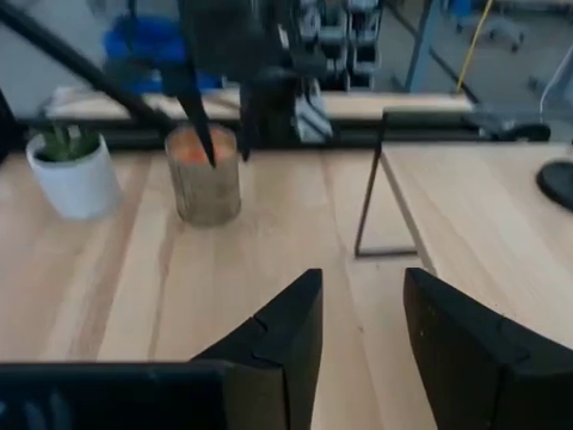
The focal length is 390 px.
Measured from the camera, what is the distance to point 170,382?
0.036m

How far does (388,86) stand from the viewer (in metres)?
2.576

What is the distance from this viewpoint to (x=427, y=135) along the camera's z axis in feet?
1.989

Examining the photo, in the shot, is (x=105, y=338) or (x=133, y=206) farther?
(x=133, y=206)

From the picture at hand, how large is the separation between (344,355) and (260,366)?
315mm

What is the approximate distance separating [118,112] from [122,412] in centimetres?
66.4

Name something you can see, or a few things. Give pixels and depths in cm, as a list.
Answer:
- orange candle (208, 179): 42.3 cm

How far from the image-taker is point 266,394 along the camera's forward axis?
0.157ft

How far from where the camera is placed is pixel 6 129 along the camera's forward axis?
53.9 centimetres

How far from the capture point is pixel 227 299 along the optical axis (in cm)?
39.1

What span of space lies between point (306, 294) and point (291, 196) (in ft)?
1.388

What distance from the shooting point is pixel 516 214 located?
0.897ft

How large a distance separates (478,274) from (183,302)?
27.5cm

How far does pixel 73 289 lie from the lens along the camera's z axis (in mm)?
398

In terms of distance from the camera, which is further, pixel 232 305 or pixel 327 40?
pixel 327 40

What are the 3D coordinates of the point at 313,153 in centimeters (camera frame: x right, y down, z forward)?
(4.1, -9.2, 57.9)

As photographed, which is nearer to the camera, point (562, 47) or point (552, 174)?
point (552, 174)

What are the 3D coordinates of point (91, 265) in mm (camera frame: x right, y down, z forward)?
(-200, 53, 420)
